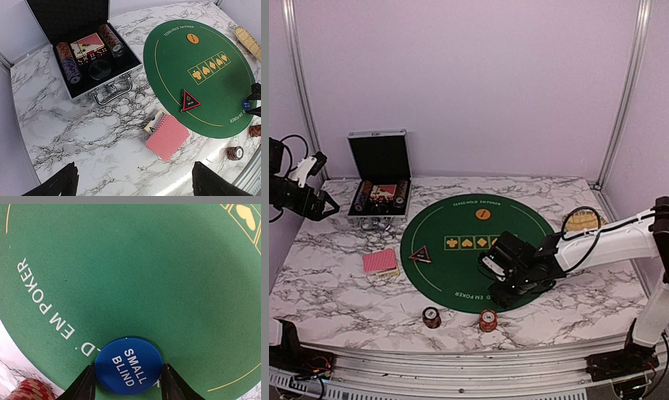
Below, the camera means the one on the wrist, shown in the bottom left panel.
Tell me the gap between the fingertips and the round blue marker disc at (x=129, y=365). Give it in centimeters.
0.9 cm
